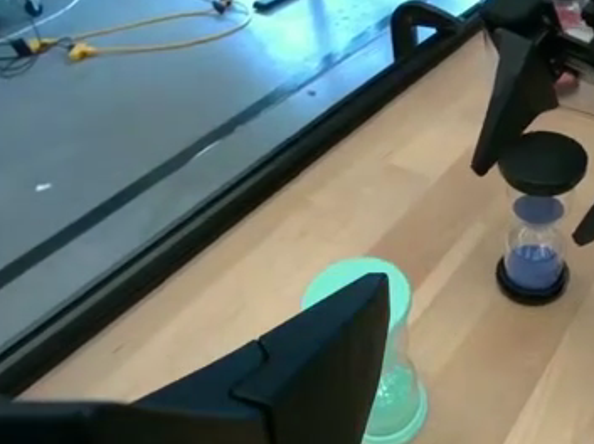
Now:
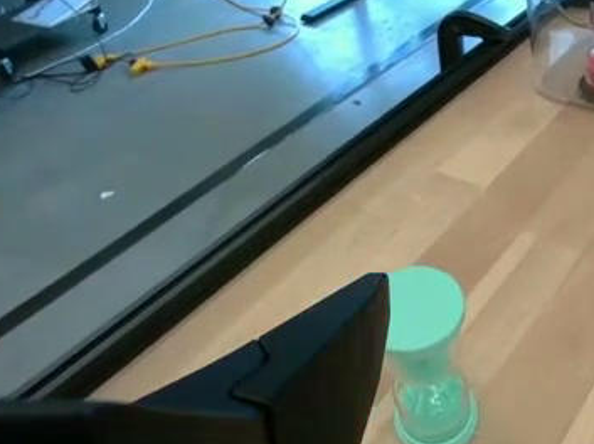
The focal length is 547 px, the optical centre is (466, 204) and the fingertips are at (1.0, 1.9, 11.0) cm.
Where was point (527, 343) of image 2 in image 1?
[477, 334]
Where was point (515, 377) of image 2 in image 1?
[465, 368]
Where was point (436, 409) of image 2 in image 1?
[385, 401]
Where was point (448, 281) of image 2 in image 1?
[397, 273]
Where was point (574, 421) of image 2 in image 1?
[522, 410]
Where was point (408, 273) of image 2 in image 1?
[357, 264]
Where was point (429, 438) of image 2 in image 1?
[378, 430]
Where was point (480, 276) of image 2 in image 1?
[431, 267]
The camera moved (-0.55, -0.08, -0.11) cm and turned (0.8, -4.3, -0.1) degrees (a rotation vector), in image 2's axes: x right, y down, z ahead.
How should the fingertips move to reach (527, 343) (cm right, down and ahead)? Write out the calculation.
Same point in image 1: (477, 334)
Lens distortion: small
With the camera's turn undone = (477, 334) rotated by (-0.8, 4.3, 0.1) degrees = (518, 343)
Disparity in x = 518 - 527 = -9 px, too small to triangulate
Depth by eye ≈ 32.1 cm
Right of the camera = (x - centre x) · depth / focal length = (527 - 466) · 32.1 / 547 = 3.6 cm
Down from the camera = (y - centre y) · depth / focal length = (343 - 204) · 32.1 / 547 = 8.2 cm
Offset = (right, down, depth) - fingertips = (3.6, 8.2, 32.1) - (1.0, 1.9, 11.0) = (2.6, 6.3, 21.1) cm
Between the fingers? no
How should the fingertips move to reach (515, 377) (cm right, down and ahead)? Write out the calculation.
Same point in image 1: (465, 368)
Lens distortion: small
With the camera's turn undone = (465, 368) rotated by (-0.8, 4.3, 0.1) degrees = (506, 377)
Disparity in x = 506 - 515 = -9 px, too small to triangulate
Depth by eye ≈ 30.5 cm
Right of the camera = (x - centre x) · depth / focal length = (515 - 466) · 30.5 / 547 = 2.7 cm
Down from the camera = (y - centre y) · depth / focal length = (377 - 204) · 30.5 / 547 = 9.6 cm
Offset = (right, down, depth) - fingertips = (2.7, 9.6, 30.5) - (1.0, 1.9, 11.0) = (1.7, 7.7, 19.5) cm
Between the fingers? no
